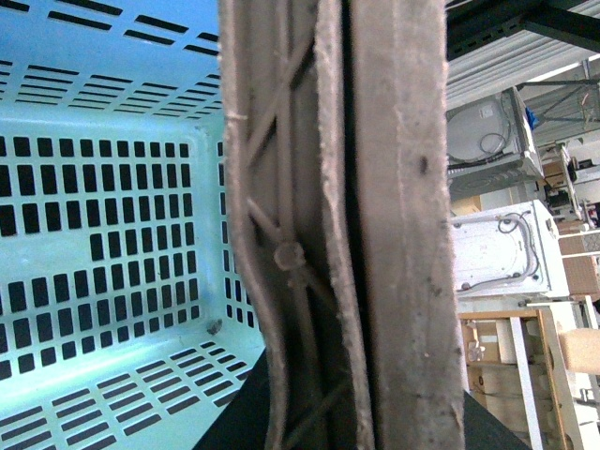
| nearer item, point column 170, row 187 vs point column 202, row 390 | point column 202, row 390 |
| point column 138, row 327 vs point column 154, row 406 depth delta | 5.6 cm |
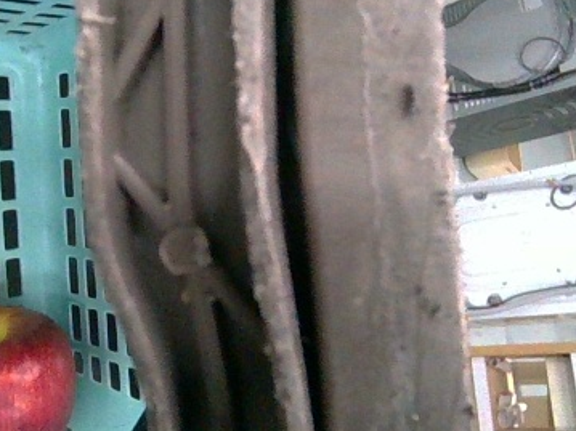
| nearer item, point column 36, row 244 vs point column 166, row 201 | point column 166, row 201 |
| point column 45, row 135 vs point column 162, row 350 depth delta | 24.5 cm |
